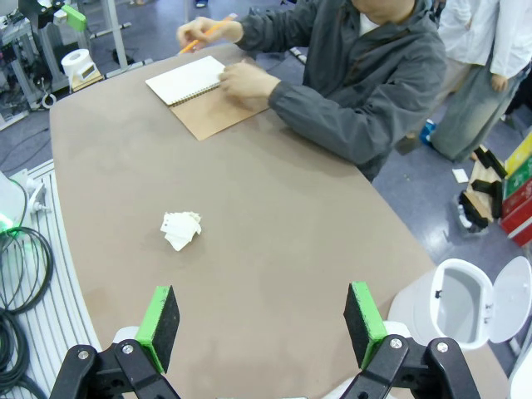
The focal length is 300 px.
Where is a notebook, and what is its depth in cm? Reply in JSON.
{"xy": [189, 89], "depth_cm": 70.5}
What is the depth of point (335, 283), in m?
0.493
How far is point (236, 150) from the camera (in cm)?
62.2
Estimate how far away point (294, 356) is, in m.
0.425
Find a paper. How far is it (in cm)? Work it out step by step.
Location: (179, 226)
Endpoints: (165, 238), (194, 212)
Size in pixels = √((194 − 165)² + (238 − 212)²) = 39 px
True size ≈ 6.7 cm
Distance from the camera = focal length × true size ÷ size in pixels = 300 × 6.7 ÷ 39 = 51.5 cm
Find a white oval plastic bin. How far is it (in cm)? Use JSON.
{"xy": [453, 302], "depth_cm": 43.3}
